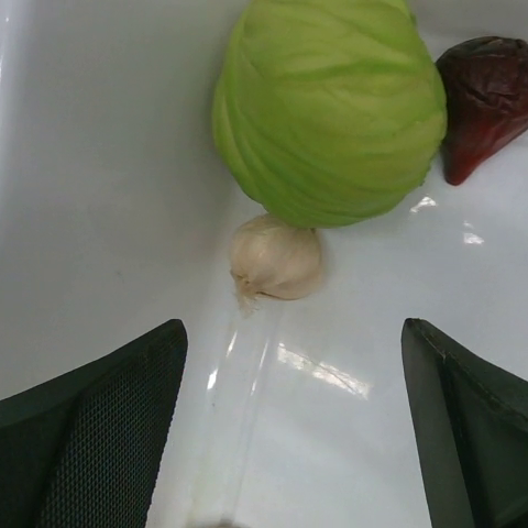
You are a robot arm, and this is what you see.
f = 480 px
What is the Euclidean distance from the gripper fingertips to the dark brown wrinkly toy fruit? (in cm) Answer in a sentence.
The dark brown wrinkly toy fruit is located 12.9 centimeters from the end effector's fingertips.
